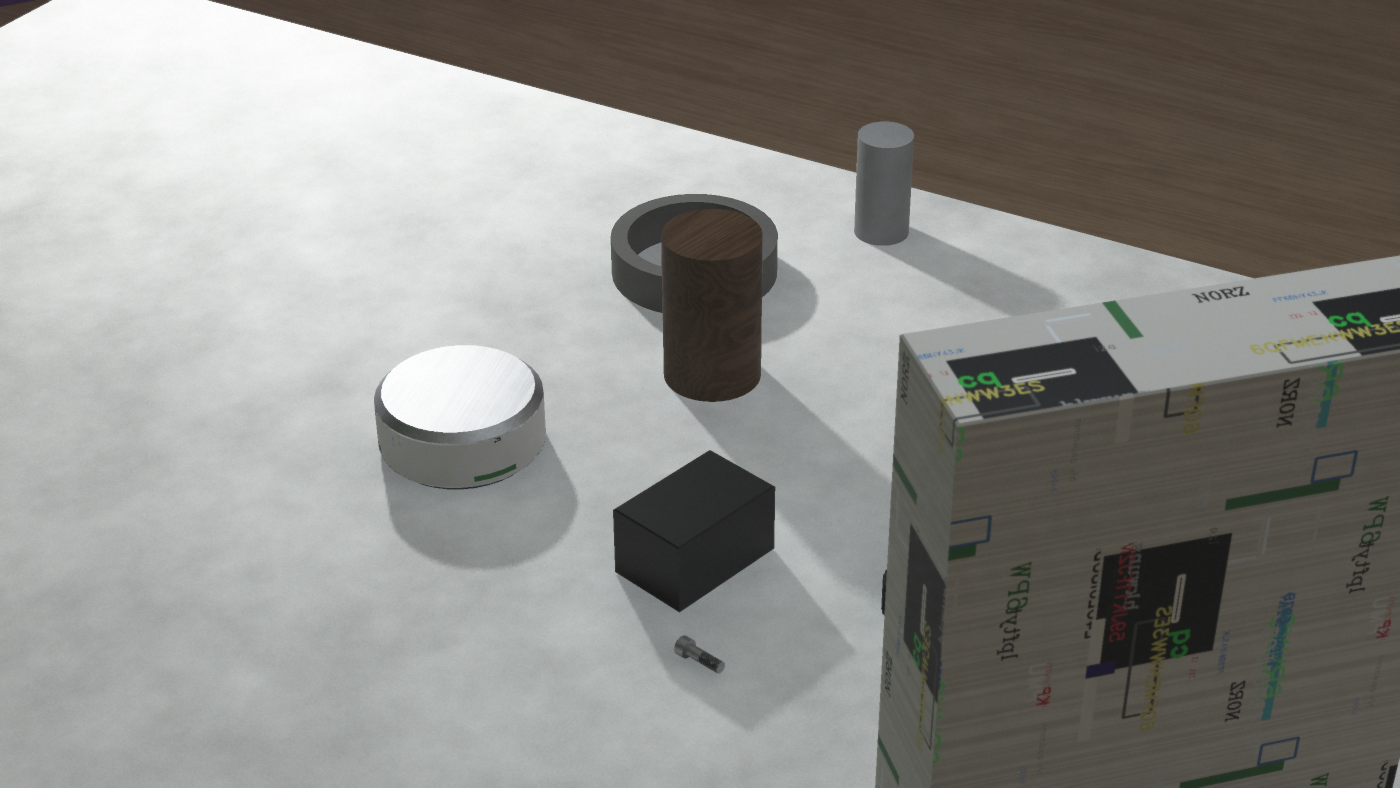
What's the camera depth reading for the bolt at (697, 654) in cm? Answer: 98.9
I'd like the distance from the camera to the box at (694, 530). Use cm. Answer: 101.1
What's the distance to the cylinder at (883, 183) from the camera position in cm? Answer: 126.8
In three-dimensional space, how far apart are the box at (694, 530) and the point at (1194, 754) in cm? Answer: 30.1
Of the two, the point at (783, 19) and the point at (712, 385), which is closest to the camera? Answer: point at (712, 385)
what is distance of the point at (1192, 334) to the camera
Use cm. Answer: 70.2
